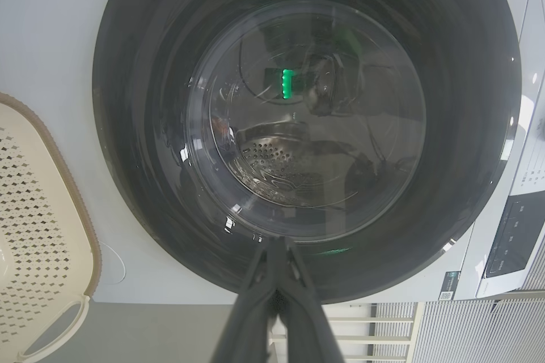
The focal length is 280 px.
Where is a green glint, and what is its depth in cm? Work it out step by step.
Location: (288, 72)
Edges: (285, 98), (288, 69)
Span in the image = sqrt((288 - 285)**2 + (98 - 69)**2) = 29 px
Physical span ~ 3.6 cm
Depth = focal length * physical span / span in the image = 280 * 3.6 / 29 = 34.8 cm
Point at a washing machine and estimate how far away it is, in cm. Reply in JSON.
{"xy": [341, 123], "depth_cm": 38.0}
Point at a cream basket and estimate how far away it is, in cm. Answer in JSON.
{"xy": [11, 252], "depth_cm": 40.2}
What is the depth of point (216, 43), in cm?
33.0
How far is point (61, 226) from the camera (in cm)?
40.1
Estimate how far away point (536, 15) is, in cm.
29.5
